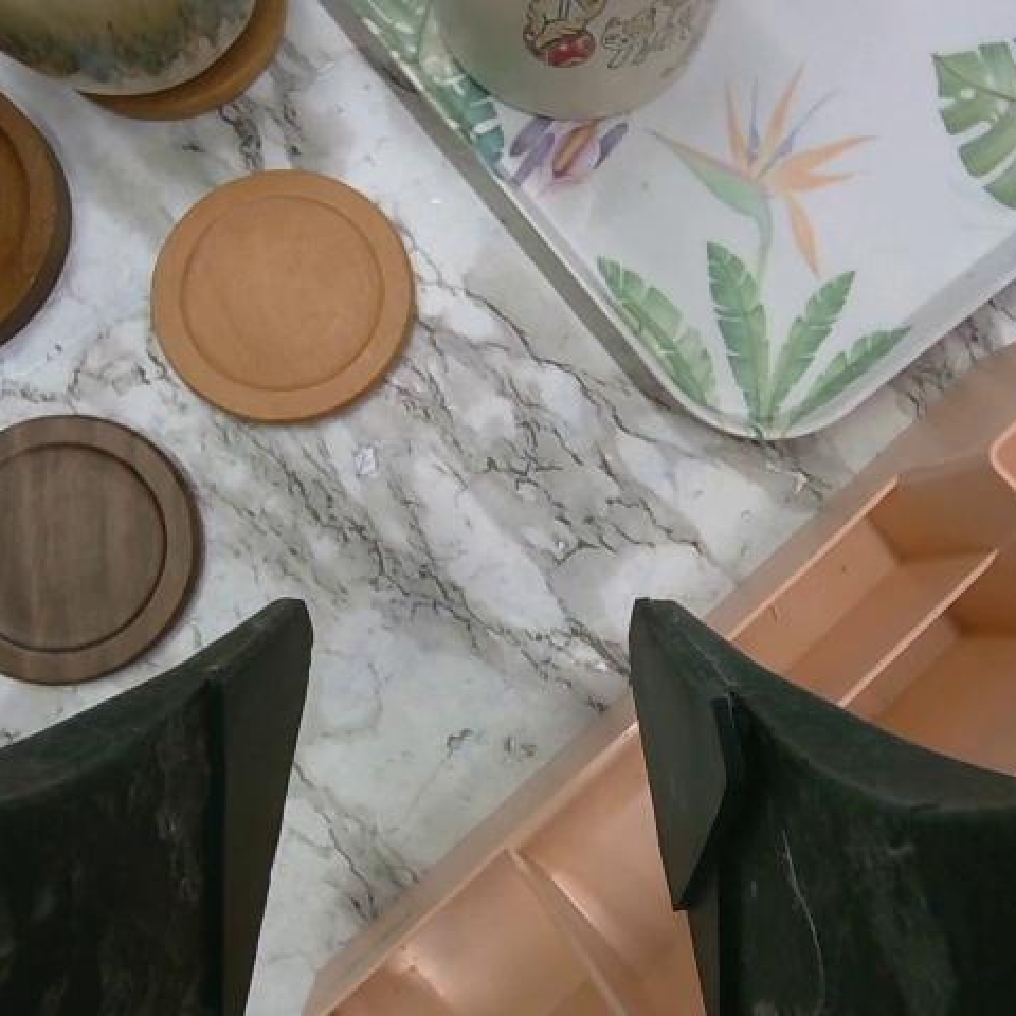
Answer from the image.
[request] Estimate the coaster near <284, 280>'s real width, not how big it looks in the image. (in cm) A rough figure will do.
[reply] 9
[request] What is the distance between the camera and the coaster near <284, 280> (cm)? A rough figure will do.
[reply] 29
